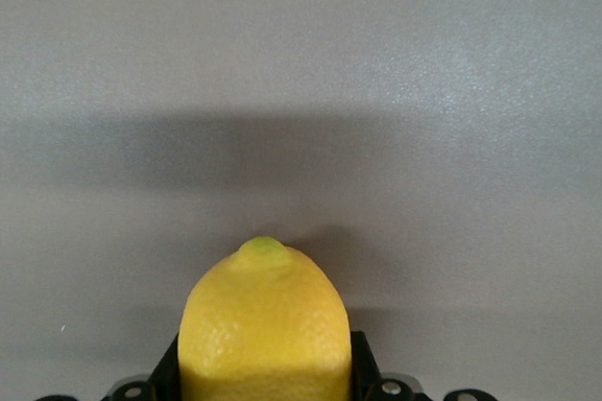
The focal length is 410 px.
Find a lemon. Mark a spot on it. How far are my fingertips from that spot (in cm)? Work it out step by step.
Where the fingertips would meet: at (271, 349), depth: about 16.4 cm
Lemon: at (264, 346), depth: about 11.9 cm
Forward = object depth - fingertip depth = 11.9 - 16.4 = -4.5 cm
Right of the fingertips: about 0.1 cm
Down from the fingertips: about -1.7 cm
Straight-line distance = sqrt(forward^2 + right^2 + down^2) = sqrt((-4.5)^2 + 0.1^2 + (-1.7)^2) = 4.8 cm
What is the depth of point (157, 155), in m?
0.162
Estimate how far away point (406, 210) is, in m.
0.155
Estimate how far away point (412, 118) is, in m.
0.148
